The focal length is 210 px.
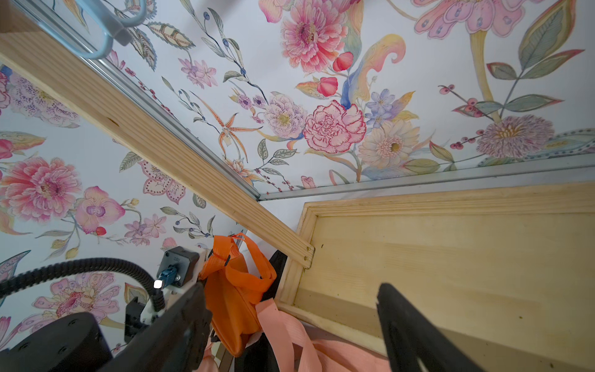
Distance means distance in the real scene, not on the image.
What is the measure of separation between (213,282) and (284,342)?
149 mm

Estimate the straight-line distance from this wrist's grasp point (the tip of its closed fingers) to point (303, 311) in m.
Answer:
0.347

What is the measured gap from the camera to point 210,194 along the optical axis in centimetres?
32.7

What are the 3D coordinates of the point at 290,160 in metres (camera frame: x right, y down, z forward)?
(0.001, -0.050, 0.610)

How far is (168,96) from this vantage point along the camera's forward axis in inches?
22.54

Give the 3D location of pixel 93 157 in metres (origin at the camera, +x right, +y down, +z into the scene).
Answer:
(-0.491, -0.048, 0.519)

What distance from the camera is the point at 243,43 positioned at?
15.48 inches

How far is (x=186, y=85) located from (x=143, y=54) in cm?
10.7

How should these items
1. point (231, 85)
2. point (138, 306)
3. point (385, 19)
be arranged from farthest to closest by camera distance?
point (231, 85)
point (385, 19)
point (138, 306)

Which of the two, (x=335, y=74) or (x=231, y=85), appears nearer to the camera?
(x=335, y=74)

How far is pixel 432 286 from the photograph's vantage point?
0.324 meters

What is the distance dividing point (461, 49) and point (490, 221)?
9.69 inches

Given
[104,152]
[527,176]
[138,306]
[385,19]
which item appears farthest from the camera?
[104,152]

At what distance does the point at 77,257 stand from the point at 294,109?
59.0 cm

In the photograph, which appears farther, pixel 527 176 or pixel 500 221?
pixel 527 176

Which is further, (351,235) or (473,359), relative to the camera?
(351,235)

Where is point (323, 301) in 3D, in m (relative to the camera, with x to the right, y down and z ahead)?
(0.067, 0.228, 0.414)

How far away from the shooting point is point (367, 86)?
37.7 centimetres

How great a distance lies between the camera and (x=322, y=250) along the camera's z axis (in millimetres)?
480

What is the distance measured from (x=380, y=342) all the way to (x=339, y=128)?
14.32 inches

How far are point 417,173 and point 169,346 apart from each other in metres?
0.525

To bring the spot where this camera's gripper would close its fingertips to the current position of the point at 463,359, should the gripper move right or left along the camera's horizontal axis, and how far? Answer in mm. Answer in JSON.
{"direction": "right", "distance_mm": 47}

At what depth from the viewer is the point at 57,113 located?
481mm

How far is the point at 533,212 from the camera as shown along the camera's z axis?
30.0cm

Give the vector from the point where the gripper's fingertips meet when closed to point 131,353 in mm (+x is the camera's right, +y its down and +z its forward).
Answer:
(-47, -3, -35)

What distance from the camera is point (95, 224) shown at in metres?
0.507

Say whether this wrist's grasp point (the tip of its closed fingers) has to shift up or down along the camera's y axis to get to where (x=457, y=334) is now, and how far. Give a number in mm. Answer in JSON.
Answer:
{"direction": "down", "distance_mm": 146}
